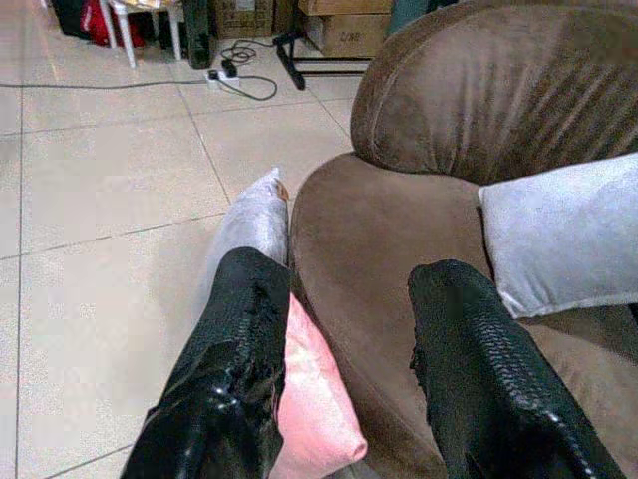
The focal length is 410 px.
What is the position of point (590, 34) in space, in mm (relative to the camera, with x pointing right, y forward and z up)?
(476, 710, 356)

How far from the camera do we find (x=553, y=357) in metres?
0.579

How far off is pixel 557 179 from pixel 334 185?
374 mm

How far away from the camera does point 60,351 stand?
90.2 cm

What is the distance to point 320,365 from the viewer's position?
0.574 meters

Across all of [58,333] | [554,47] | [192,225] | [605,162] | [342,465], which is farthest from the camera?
[192,225]

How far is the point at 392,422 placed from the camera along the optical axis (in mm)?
528

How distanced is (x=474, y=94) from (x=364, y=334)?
51.0 cm

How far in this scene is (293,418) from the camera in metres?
0.533

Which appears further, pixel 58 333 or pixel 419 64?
pixel 58 333

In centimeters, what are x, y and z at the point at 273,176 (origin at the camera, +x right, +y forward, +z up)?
(-9.3, 81.2, 12.1)

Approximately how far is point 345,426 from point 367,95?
58.1cm

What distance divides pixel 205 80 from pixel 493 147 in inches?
52.28

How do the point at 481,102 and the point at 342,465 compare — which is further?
the point at 481,102

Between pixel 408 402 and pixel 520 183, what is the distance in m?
0.400

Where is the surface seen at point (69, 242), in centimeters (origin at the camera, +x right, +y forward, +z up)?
(-68.0, 109.1, -1.7)

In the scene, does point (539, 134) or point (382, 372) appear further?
point (539, 134)

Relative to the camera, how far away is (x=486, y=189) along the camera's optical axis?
0.733m

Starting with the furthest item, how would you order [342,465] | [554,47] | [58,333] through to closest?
[58,333]
[554,47]
[342,465]

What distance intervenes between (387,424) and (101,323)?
29.10 inches

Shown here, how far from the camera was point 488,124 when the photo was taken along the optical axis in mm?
794

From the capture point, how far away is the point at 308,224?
2.326 ft

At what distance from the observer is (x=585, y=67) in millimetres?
712
